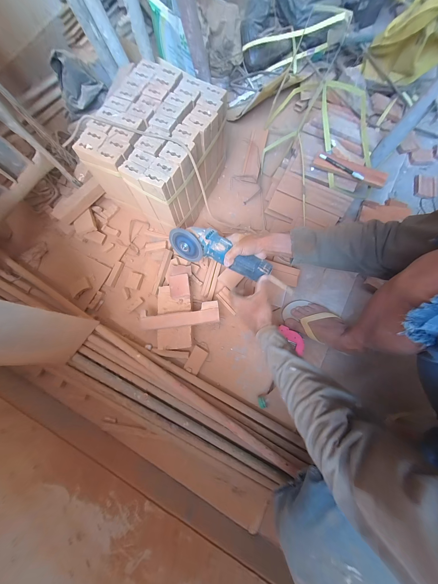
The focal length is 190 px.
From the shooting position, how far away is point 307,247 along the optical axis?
405 mm

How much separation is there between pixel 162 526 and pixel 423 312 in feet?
2.030

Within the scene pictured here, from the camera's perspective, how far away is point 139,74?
51.5 centimetres

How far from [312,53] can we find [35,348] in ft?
4.483

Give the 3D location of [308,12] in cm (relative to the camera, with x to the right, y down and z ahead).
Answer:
(32.1, -99.7, 66.3)

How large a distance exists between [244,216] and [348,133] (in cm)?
42.8

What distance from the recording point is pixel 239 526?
476 millimetres

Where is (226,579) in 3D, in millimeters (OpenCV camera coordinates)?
(14, 562, 363)

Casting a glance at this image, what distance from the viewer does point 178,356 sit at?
0.578 meters

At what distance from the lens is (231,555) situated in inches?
15.98

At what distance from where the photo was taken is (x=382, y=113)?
0.674 meters

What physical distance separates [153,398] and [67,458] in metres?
0.205

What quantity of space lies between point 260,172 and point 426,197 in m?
0.588

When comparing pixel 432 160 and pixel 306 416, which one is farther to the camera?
pixel 432 160

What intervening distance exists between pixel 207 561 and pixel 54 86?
59.23 inches

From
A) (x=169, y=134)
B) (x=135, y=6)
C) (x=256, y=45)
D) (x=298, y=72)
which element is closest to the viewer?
(x=169, y=134)

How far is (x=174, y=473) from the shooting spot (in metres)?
0.517

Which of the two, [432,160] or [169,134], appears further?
[432,160]

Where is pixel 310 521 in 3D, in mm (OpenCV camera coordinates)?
(140, 348, 282)

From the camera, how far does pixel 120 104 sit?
48.9cm

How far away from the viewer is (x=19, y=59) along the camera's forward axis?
755 millimetres

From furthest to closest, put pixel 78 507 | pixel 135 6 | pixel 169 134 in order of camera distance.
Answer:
pixel 135 6 > pixel 169 134 > pixel 78 507

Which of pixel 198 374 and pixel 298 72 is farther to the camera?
pixel 298 72
